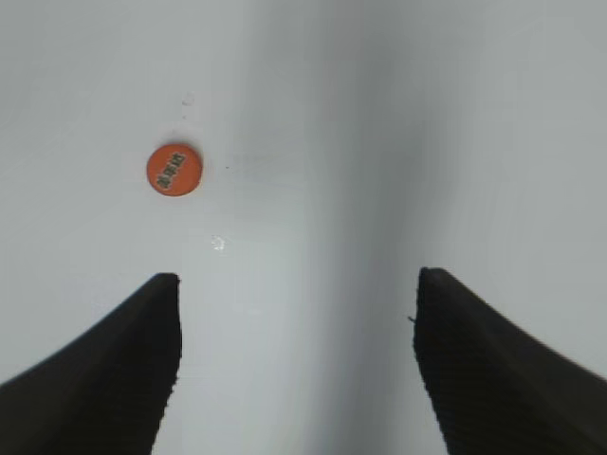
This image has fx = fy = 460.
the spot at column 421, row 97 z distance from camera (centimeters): 26
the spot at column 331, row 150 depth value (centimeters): 26
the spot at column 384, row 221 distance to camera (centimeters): 27
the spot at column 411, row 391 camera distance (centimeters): 28
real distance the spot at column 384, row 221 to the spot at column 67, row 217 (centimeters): 18
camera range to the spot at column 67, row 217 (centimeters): 27
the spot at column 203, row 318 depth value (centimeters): 27
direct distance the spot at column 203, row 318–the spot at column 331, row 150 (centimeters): 12
